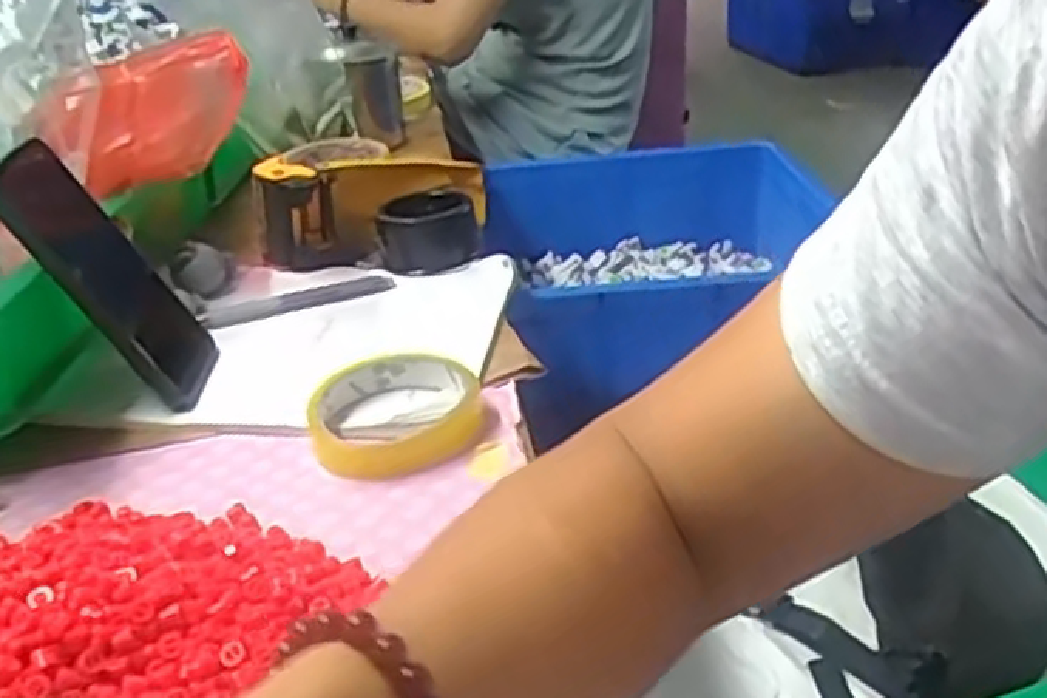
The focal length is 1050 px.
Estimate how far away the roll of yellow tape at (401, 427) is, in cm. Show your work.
Endpoints: (305, 416), (488, 416)
Real span ≈ 9.9 cm
Span in the image = 488 - 305 = 183 px
Depth = focal length · real span / span in the image = 1050 · 9.9 / 183 = 56.8 cm
